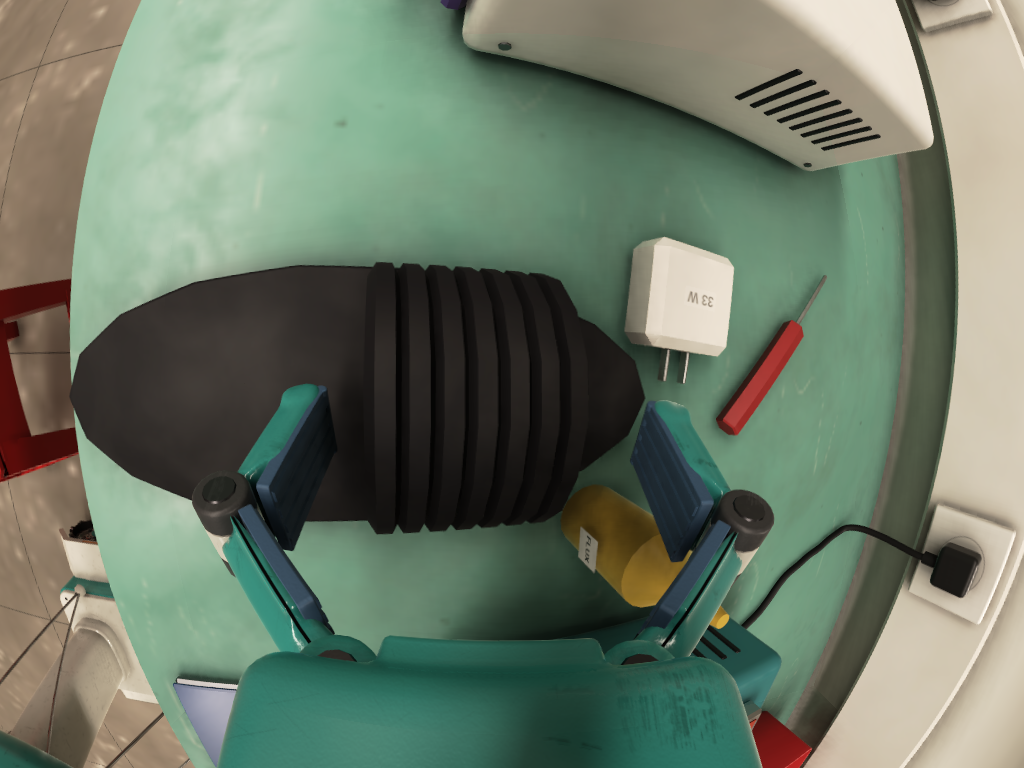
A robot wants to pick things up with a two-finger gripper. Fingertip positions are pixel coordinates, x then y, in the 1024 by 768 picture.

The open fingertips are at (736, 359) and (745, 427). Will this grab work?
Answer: Yes

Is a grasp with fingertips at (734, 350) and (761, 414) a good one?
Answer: Yes

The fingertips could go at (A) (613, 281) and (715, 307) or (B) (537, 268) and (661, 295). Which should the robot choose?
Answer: A

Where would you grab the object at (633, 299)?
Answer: [[634, 360], [701, 243]]

